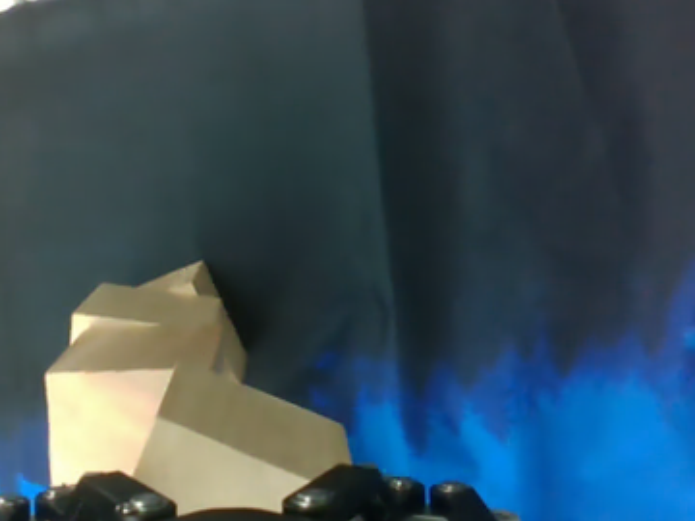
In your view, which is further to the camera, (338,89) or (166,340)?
(338,89)

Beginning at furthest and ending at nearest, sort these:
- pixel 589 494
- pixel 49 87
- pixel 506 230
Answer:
pixel 589 494
pixel 506 230
pixel 49 87

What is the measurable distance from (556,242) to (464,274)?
0.05 meters

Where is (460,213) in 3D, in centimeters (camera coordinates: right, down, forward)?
(6.0, -2.6, 47.9)

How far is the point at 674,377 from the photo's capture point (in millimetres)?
504

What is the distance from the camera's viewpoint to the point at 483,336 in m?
0.49

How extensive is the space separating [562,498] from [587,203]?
16.7cm

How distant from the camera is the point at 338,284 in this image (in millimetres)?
482

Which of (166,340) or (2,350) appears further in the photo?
(2,350)

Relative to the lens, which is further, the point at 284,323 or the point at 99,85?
the point at 284,323

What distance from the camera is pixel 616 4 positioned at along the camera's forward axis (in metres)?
0.46

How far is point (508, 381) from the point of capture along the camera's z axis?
0.50 meters

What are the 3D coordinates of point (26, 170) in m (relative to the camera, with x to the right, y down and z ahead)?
(-0.176, -0.049, 0.461)

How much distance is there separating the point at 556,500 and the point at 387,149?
0.724ft

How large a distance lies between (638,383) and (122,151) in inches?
12.16

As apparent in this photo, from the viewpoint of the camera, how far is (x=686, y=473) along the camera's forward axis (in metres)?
0.52

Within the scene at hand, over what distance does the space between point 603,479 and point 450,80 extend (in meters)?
0.24

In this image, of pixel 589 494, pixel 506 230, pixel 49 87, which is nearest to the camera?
pixel 49 87

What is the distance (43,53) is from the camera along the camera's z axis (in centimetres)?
45.0

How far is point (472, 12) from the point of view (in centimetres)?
45.9

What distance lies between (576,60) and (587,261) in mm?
107

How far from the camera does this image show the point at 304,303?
483 millimetres

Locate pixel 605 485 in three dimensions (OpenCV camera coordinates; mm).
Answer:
(142, 125, 514)
